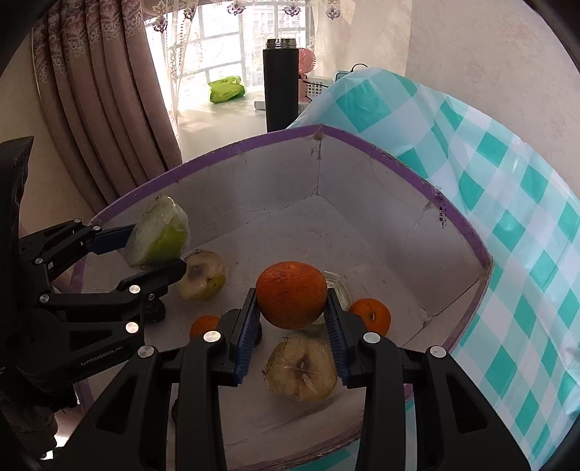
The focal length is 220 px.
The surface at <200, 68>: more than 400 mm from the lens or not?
Yes.

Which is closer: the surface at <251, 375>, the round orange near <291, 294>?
The round orange near <291, 294>.

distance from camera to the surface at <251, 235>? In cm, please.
29.4 cm.

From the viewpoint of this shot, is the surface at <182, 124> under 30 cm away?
No.

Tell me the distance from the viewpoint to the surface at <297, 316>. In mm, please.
104 mm.

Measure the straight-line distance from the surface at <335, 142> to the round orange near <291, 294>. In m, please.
0.209 m.

